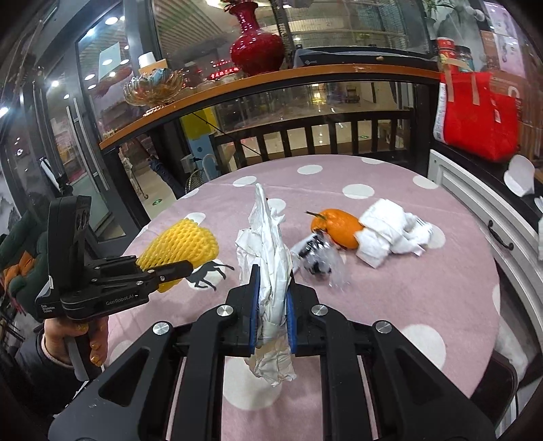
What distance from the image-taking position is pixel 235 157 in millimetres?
1216

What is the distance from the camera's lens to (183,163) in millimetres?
1048

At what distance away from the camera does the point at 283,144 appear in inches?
45.80

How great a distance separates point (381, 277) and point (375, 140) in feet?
3.814

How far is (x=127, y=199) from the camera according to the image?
684mm

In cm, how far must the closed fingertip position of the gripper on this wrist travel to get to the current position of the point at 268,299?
2.8

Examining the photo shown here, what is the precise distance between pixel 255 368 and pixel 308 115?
3.962ft

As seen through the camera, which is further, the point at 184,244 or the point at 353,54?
the point at 353,54

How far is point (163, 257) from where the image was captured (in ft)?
0.680

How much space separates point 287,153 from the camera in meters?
1.197

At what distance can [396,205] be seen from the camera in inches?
10.58

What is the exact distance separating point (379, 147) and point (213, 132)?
1.069m

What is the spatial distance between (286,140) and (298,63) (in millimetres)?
660

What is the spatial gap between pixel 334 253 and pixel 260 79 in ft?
1.588

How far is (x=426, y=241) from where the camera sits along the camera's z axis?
0.780 ft

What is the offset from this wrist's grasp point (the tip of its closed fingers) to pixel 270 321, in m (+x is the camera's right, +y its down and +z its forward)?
(-0.002, 0.016, -0.031)

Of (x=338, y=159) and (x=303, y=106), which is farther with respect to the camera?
(x=303, y=106)

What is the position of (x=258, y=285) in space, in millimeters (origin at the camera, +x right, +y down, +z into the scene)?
(-7, 32, 99)

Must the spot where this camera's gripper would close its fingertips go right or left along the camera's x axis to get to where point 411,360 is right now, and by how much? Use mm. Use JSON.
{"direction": "right", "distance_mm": 45}

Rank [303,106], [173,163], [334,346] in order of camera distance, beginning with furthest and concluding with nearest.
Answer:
[303,106]
[173,163]
[334,346]

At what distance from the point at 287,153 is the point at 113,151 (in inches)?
36.32

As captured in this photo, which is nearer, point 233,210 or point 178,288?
point 178,288

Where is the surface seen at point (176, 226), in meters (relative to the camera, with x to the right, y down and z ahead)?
(-0.112, 0.007, 0.227)

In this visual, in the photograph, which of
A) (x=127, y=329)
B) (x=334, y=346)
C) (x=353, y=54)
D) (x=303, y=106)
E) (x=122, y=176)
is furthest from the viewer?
(x=303, y=106)

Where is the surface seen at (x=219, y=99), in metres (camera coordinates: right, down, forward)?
(-0.153, -0.345, 0.513)

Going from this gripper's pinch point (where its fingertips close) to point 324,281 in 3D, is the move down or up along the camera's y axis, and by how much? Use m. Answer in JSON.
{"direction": "down", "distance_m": 0.045}

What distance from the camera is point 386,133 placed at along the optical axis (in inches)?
43.57
